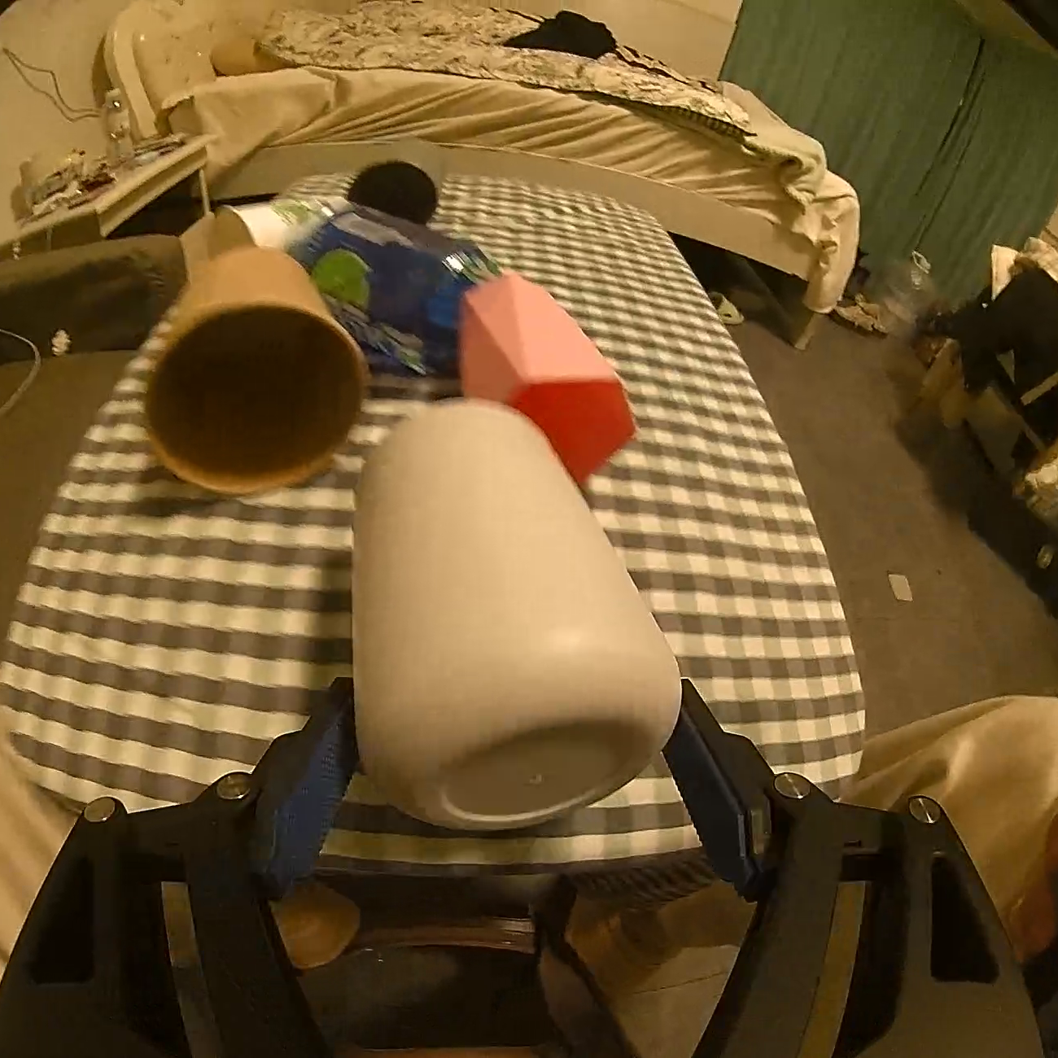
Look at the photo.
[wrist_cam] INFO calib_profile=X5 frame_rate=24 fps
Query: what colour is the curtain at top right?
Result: Green
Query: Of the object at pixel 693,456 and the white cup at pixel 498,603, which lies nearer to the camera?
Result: The white cup
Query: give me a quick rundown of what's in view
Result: A gripper is holding a pale cup-like object over a surface covered in checkered cloth. On the cloth there's also a brown cup on its side, a blue package, a pink and red faceted object and a dark round thing. Behind that is a bed with rumpled covers, with a curtain to the right.
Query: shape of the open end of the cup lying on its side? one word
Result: Round
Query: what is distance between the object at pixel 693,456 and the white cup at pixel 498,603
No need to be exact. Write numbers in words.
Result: Nineteen centimetres
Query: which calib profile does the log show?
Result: The log shows calib profile X5.
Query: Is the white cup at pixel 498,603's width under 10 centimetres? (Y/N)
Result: Y
